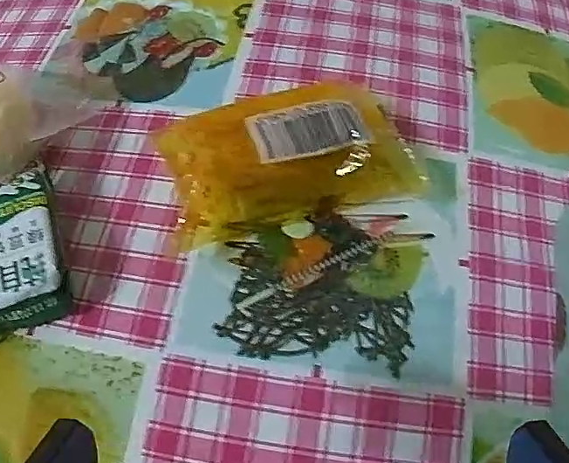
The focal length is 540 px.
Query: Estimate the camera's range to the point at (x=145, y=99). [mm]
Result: roughly 274 mm
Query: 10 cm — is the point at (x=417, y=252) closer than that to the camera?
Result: no
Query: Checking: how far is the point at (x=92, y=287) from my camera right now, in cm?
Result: roughly 22.1 cm
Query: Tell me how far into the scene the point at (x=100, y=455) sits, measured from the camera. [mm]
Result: roughly 184 mm
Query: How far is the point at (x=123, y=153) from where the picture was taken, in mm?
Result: roughly 257 mm
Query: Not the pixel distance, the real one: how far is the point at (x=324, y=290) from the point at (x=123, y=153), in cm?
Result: roughly 12.1 cm
